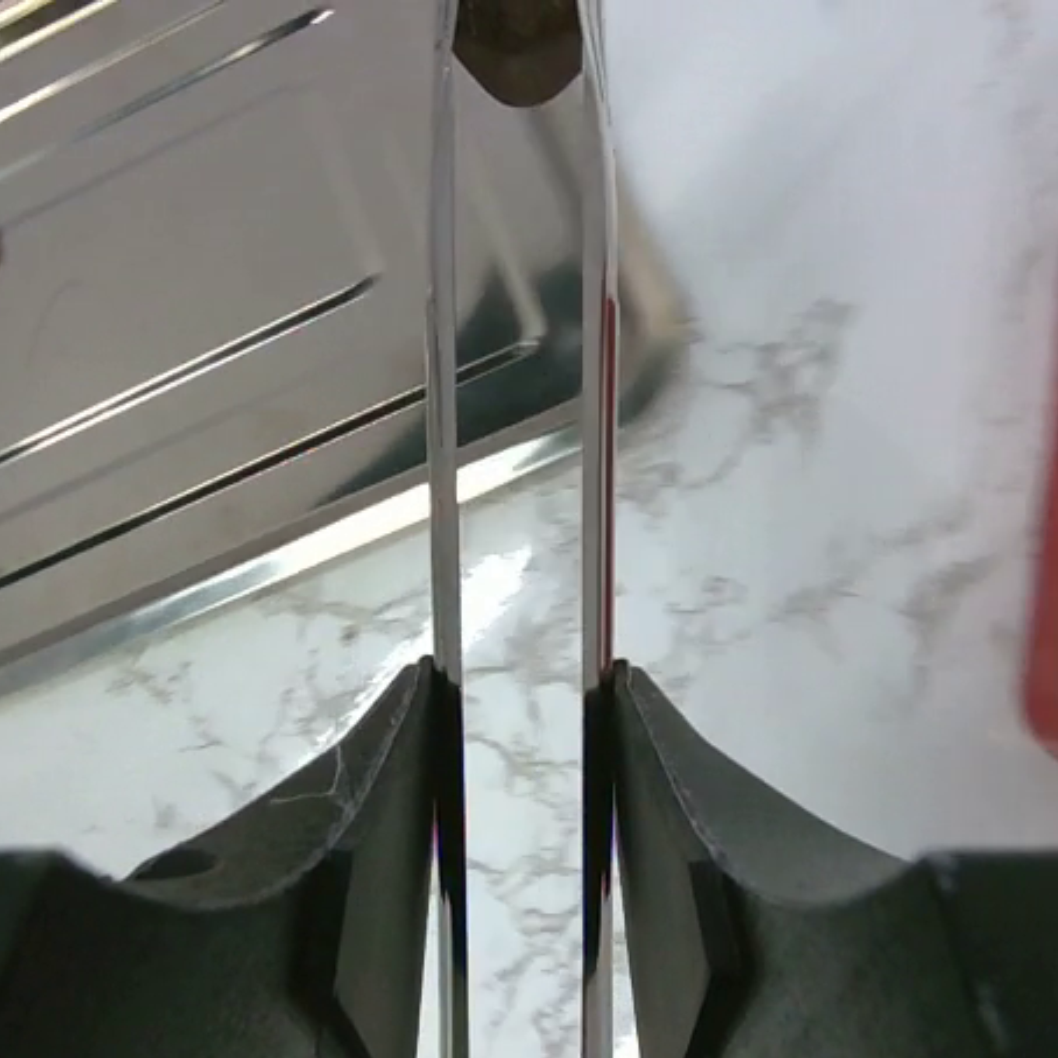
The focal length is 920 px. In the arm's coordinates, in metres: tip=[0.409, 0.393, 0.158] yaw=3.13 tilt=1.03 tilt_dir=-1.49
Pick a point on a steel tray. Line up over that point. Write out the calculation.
Steel tray: at (217, 234)
Where the gripper would land: (599, 694)
Error right in the image ~ -0.134 m
Error up in the image ~ 0.165 m
Image right, in the arm's axes = (cos(yaw), sin(yaw)) = (cos(3.13), sin(3.13)) = (-1.000, 0.012)
Image up, in the arm's axes = (-sin(yaw), cos(yaw)) = (-0.012, -1.000)
Move = error right * image right + error up * image up = -0.134 * (-1.000, 0.012) + 0.165 * (-0.012, -1.000) = (0.132, -0.167) m
New position = tip + move = (0.409, 0.393) + (0.132, -0.167) = (0.541, 0.226) m
Distance to move = sqrt(0.132**2 + (-0.167)**2) = 0.213 m
Lined up to begin with (within 0.02 m)? 0.213 >= 0.02, so no
